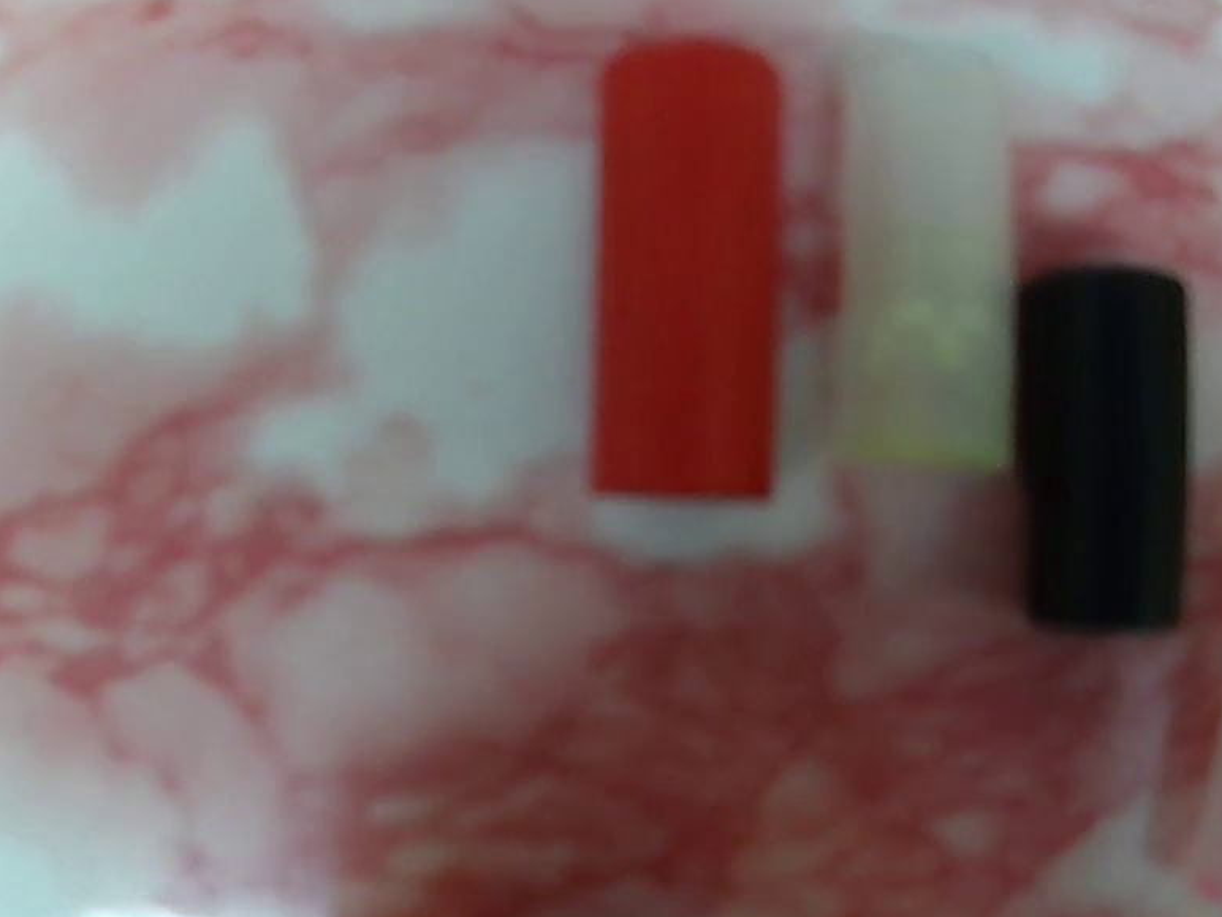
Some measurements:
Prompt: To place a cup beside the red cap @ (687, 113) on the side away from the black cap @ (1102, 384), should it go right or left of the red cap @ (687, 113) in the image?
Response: Left

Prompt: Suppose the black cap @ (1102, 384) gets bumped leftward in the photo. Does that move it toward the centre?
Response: Yes

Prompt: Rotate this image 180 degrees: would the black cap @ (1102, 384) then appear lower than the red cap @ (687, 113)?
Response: No

